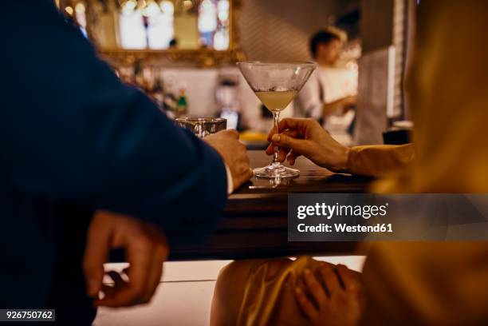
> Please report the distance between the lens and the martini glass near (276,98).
39.1 in
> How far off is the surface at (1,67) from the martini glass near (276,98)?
19.2 in
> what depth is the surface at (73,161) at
24.4 in
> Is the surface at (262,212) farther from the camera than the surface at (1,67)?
yes
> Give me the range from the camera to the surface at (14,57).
24.0 in
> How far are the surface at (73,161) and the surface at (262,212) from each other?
11.8 in
